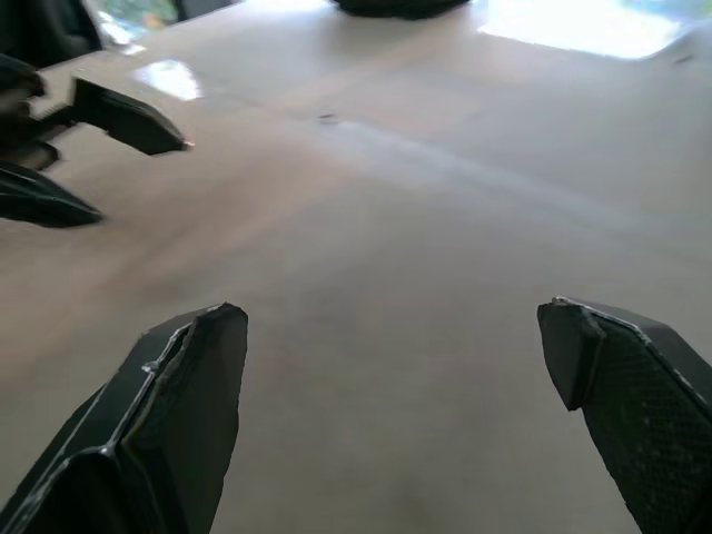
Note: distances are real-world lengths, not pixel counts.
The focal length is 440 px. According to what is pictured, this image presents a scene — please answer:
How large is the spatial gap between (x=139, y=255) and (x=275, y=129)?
0.15 metres

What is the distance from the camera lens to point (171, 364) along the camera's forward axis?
0.07 m

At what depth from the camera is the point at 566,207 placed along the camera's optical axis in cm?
23.6

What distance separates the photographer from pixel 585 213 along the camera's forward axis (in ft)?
0.76

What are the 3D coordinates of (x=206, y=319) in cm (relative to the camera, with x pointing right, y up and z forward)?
(-2.7, -1.0, 8.0)

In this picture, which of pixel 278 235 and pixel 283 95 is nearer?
pixel 278 235

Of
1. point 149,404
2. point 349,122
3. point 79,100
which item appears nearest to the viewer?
point 149,404

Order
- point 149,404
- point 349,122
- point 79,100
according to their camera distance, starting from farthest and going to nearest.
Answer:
1. point 349,122
2. point 79,100
3. point 149,404

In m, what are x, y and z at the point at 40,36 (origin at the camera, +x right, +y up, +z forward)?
(-0.610, 0.444, 0.838)

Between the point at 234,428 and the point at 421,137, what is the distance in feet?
0.87

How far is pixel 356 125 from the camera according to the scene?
33.9cm

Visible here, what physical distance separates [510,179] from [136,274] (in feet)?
0.74

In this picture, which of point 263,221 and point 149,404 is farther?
point 263,221

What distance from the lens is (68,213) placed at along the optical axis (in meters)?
0.20

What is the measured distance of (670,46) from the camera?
0.37 meters

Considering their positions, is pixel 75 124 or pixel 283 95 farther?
pixel 283 95

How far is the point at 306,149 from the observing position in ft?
1.05

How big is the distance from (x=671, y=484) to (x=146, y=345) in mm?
82

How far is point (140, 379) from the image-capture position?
0.06 metres

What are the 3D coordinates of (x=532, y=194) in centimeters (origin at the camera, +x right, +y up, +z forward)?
(10.1, 4.1, 24.9)

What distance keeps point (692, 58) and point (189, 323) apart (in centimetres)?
44.5

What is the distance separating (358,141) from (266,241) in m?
0.12

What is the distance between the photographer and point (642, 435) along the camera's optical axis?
6.8cm
